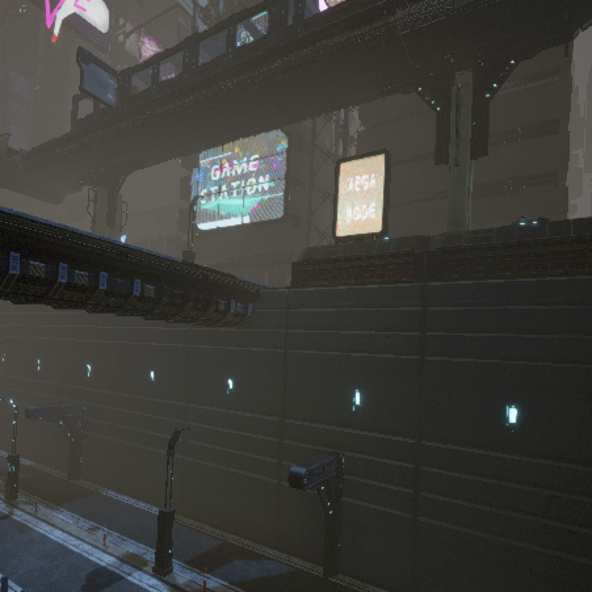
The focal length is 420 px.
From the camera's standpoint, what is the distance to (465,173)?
19769mm

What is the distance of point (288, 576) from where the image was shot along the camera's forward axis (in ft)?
51.9

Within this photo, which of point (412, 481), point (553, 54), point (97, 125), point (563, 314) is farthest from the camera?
point (97, 125)

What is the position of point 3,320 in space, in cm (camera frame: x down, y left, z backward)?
(204, 2384, -3189)

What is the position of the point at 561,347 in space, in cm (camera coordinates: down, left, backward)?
(175, -846, -1439)

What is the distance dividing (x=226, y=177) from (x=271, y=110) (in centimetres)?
1117

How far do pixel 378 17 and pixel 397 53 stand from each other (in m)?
1.81

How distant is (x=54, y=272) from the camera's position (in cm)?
1141

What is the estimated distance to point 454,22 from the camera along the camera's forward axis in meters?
19.7

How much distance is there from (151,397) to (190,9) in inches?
1885

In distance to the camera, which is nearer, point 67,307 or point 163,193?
point 67,307

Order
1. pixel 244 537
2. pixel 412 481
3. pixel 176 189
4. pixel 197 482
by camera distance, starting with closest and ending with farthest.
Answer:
1. pixel 412 481
2. pixel 244 537
3. pixel 197 482
4. pixel 176 189

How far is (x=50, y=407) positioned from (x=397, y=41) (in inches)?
1048

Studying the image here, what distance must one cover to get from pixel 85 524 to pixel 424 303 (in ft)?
61.7

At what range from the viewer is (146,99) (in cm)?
2672

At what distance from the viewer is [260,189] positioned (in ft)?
113

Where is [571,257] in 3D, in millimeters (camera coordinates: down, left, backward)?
(-1142, -9002, -15087)

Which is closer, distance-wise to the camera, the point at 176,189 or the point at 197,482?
the point at 197,482

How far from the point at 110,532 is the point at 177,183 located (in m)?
36.5

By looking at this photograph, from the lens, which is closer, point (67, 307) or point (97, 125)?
point (67, 307)

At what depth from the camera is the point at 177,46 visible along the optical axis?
2656cm

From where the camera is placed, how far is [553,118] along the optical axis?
26.8 metres

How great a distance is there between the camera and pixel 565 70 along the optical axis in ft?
90.3
